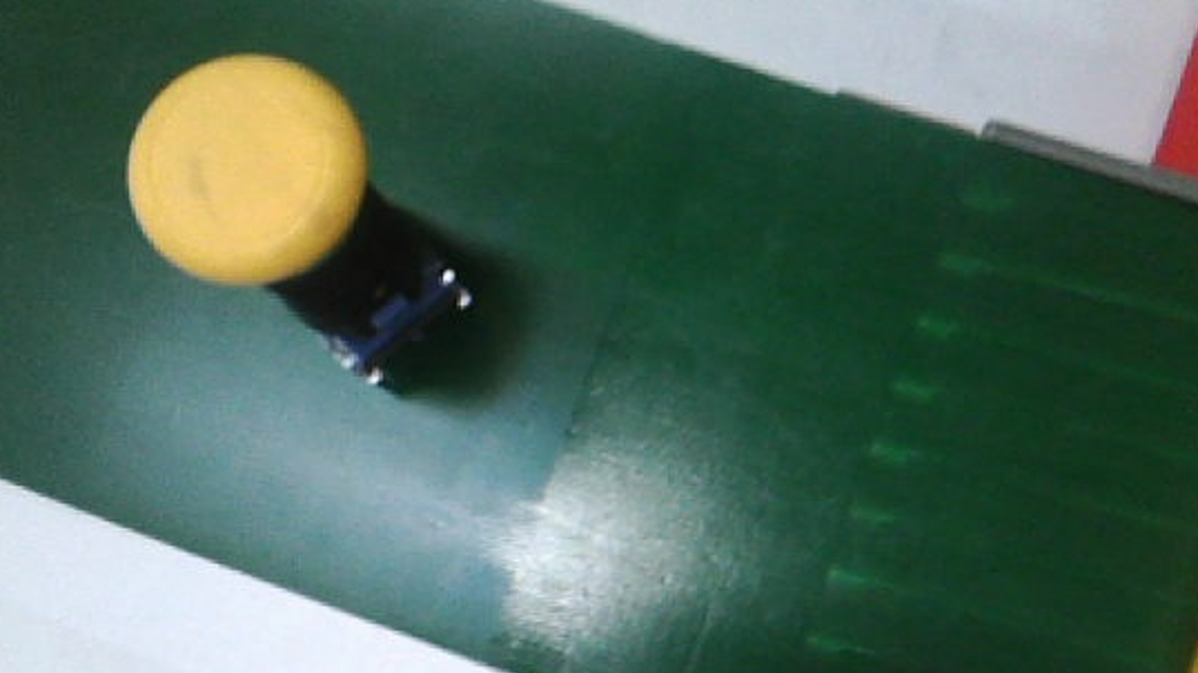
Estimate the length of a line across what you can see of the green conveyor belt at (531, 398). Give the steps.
True size: about 14.1 cm
Opposite edges: (453, 647), (644, 39)
Apparent size = sqrt((644 - 453)^2 + (647 - 39)^2) = 637 px
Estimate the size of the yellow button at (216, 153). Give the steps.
True size: about 3.7 cm
Opposite edges: (143, 117), (350, 221)
Apparent size = sqrt((350 - 143)^2 + (221 - 117)^2) = 232 px
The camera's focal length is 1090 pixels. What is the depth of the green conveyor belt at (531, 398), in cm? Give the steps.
Depth = focal length * true size / apparent size = 1090 * 14.1 / 637 = 24.1 cm
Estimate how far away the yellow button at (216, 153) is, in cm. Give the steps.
Depth = focal length * true size / apparent size = 1090 * 3.7 / 232 = 17.4 cm
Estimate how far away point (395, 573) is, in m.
0.238
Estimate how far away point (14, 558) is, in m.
0.317
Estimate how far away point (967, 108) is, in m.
0.313
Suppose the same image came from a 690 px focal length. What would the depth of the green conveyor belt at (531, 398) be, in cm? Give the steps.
Depth = focal length * true size / apparent size = 690 * 14.1 / 637 = 15.3 cm
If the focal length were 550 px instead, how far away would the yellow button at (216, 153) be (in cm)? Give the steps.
Depth = focal length * true size / apparent size = 550 * 3.7 / 232 = 8.8 cm
